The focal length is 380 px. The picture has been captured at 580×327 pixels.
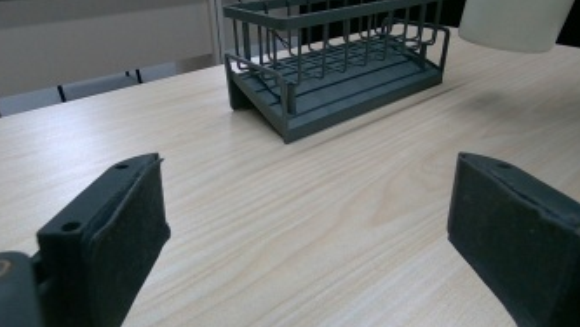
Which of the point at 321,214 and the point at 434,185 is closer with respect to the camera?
the point at 321,214

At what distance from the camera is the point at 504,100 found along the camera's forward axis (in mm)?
398

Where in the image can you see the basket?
[338, 54]

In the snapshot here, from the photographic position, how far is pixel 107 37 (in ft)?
4.72

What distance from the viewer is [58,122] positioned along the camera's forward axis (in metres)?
0.37

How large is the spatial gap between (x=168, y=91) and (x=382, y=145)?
0.26m

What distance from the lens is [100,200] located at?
72 mm

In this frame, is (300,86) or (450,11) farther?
(450,11)

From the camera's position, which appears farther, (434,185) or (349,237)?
(434,185)

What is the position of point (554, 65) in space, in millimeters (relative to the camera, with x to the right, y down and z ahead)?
(341, -127, 491)

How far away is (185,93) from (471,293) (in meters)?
0.35

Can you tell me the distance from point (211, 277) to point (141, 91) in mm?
313

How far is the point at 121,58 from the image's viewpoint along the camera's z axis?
1509 mm

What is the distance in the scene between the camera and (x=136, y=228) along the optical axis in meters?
0.08

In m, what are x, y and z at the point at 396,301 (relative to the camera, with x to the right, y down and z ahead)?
(0.051, 0.067, 0.188)

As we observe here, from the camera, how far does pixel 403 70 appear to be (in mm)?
420

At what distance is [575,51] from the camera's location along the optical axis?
0.55 meters

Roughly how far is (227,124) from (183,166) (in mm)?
78
